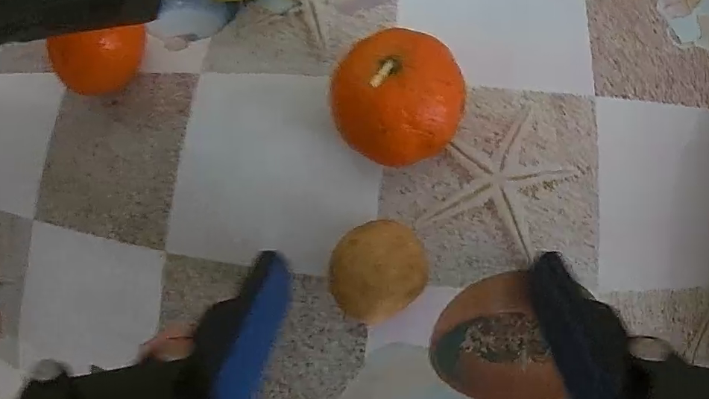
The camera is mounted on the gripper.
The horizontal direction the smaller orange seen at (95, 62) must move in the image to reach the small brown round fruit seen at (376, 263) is right.
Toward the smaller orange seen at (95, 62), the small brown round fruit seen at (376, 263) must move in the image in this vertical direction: up.
